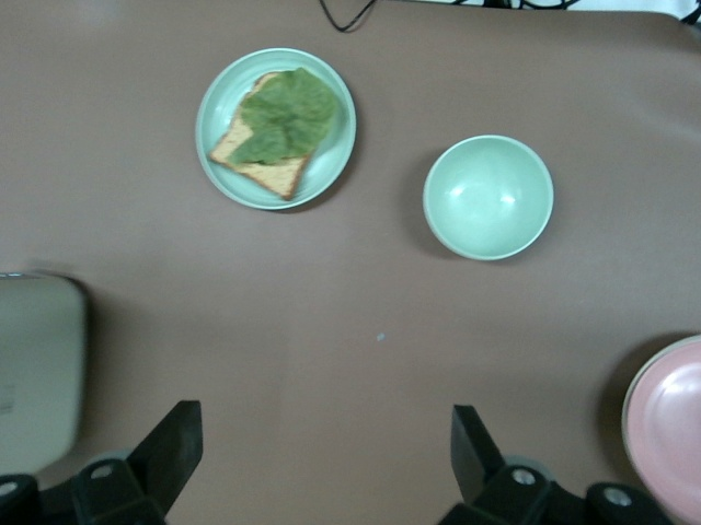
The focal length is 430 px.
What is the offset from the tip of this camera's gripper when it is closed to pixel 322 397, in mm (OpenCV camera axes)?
(-29, 101, 366)

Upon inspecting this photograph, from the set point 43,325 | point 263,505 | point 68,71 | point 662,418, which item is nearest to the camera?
point 662,418

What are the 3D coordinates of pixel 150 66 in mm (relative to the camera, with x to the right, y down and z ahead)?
(-273, -270, 565)

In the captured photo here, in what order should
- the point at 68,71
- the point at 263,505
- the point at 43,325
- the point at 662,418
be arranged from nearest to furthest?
the point at 662,418 → the point at 43,325 → the point at 263,505 → the point at 68,71

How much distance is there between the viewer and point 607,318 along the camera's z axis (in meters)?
0.488

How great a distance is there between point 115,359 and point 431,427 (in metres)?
0.424

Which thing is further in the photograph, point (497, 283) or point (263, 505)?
point (263, 505)

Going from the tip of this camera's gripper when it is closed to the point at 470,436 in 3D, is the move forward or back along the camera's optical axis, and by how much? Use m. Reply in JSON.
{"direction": "back", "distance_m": 0.039}

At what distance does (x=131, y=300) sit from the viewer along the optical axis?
1.855ft

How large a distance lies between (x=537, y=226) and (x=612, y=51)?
23.5 centimetres

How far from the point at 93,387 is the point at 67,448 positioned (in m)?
0.080

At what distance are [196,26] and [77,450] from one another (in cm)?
59.3

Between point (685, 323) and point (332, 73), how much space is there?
0.501 metres

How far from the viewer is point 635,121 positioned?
1.596 ft

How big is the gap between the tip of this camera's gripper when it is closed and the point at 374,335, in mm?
361

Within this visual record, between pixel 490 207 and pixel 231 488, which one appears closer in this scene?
pixel 490 207

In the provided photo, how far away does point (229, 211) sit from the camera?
549mm

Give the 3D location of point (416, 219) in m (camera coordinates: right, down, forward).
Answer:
(0.076, -0.058, 0.518)

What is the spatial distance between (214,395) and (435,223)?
355 millimetres

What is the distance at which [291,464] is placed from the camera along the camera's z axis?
0.535 meters

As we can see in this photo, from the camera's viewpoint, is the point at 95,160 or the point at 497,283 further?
the point at 95,160

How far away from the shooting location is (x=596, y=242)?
0.490m

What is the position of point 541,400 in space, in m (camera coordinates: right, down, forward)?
(0.221, 0.157, 0.497)

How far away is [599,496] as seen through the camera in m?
0.096

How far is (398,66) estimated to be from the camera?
0.522 meters

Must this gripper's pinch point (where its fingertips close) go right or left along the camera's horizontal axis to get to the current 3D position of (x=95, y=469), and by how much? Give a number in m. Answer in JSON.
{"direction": "left", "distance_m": 0.054}

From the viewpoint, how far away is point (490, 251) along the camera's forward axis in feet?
1.561
